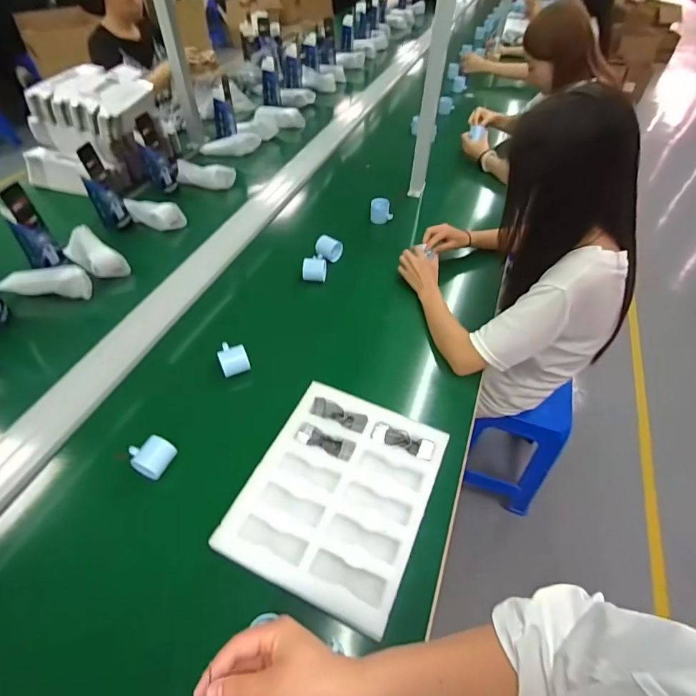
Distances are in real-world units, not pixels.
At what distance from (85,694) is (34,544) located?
1.142 ft

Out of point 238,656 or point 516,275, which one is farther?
point 516,275

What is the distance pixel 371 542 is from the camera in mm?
624

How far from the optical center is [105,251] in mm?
1055

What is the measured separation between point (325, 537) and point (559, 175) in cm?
72.4

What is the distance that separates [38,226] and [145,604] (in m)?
0.914

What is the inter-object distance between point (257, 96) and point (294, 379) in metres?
1.696

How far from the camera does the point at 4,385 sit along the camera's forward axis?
3.096 feet

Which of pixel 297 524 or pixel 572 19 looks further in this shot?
pixel 572 19

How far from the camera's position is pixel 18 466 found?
28.12 inches

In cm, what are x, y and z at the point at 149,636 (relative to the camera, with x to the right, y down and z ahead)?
(-43.1, 62.7, 88.7)

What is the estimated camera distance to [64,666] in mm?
796

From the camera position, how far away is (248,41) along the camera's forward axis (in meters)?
2.110

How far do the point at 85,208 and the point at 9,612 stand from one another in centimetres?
117.9

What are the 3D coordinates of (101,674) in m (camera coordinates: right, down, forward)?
(-0.501, 0.664, 0.830)

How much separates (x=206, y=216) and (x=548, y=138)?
1112 millimetres

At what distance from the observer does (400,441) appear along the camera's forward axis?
732 millimetres

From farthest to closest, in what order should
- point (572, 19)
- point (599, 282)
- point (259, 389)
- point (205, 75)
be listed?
point (205, 75), point (572, 19), point (259, 389), point (599, 282)

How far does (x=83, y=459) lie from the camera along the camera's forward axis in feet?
2.611

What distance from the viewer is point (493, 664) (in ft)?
1.040

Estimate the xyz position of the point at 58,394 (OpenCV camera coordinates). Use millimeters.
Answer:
(-574, 93, 811)

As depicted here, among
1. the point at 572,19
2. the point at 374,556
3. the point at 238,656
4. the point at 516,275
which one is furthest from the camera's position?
the point at 572,19

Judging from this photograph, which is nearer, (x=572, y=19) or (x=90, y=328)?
(x=90, y=328)
